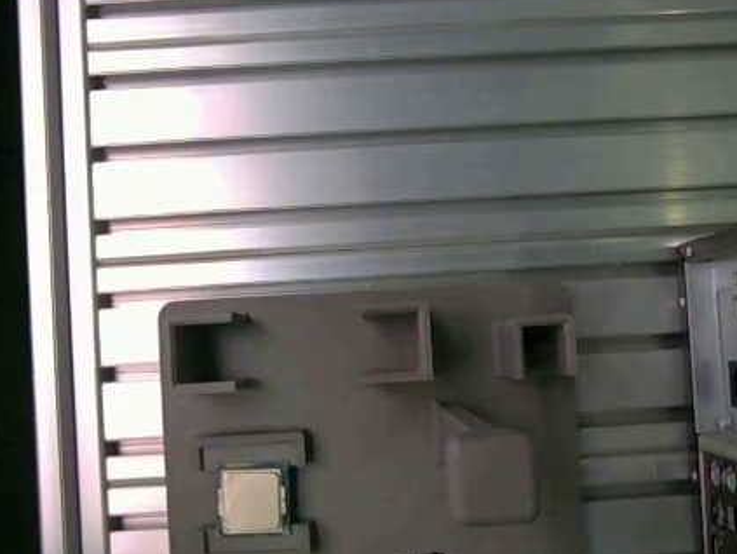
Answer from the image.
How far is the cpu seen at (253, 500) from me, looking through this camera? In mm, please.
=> Estimated at 344 mm.
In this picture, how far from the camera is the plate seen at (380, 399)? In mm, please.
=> Maybe 362 mm.
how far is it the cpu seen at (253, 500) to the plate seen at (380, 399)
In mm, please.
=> roughly 83 mm
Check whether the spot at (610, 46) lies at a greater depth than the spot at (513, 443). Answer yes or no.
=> yes
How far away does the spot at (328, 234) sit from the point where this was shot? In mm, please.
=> Depth: 378 mm.
